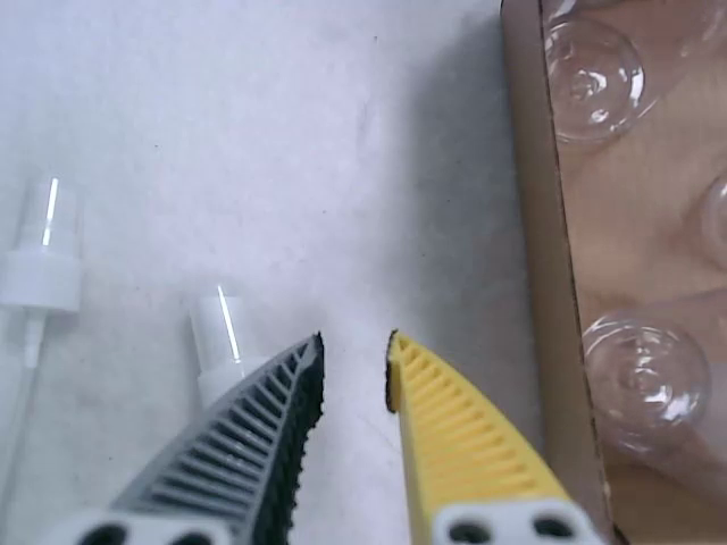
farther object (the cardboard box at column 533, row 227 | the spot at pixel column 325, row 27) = spot at pixel column 325, row 27
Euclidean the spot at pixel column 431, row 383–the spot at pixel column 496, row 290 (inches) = 2.4
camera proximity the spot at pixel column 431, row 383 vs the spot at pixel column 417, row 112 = spot at pixel column 431, row 383
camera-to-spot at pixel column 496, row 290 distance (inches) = 6.3
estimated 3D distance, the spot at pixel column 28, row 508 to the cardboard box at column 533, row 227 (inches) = 7.0
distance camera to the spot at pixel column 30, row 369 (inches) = 6.7
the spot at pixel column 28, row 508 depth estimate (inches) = 6.4
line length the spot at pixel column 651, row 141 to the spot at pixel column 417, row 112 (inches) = 3.0
